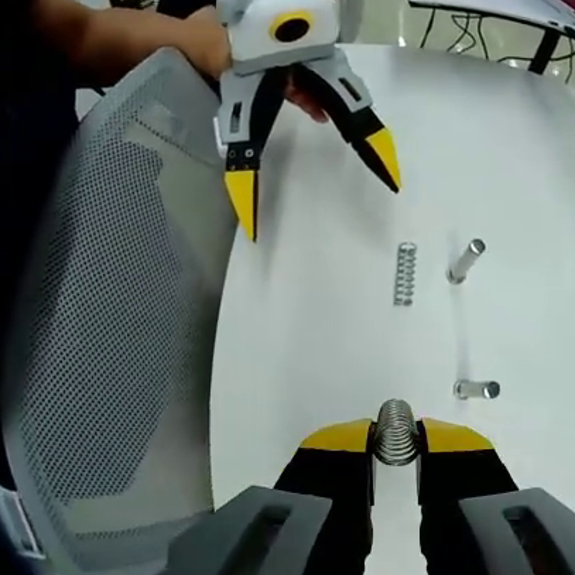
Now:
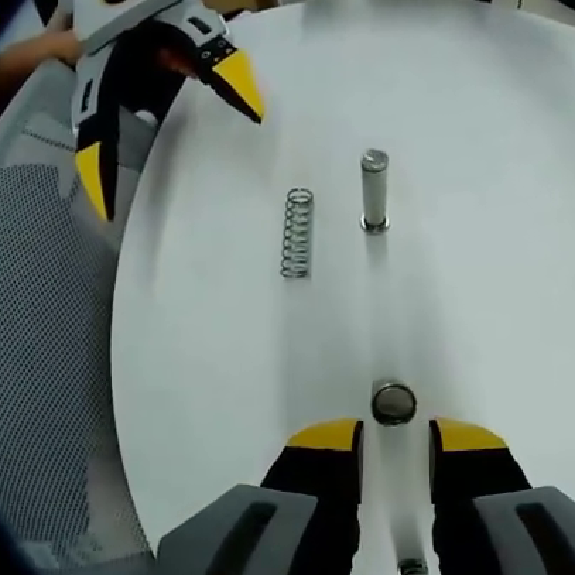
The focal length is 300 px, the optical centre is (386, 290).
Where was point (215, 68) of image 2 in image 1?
[368, 139]
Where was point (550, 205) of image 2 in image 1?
[567, 275]
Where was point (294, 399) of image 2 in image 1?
[393, 389]
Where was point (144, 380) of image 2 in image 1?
[257, 368]
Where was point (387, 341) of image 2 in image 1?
[458, 356]
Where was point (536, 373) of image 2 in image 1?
[544, 387]
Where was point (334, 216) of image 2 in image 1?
[428, 266]
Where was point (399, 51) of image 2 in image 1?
[471, 124]
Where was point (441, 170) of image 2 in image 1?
[500, 242]
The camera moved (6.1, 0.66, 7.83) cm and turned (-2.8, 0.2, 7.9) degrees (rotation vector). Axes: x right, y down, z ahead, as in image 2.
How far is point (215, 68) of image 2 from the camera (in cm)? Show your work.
In image 1: (368, 139)
Lens distortion: too large to triangulate
Depth by eye ≈ 11.1 cm
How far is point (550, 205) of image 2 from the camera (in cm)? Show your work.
In image 1: (567, 275)
Lens distortion: too large to triangulate
Depth by eye ≈ 17.8 cm
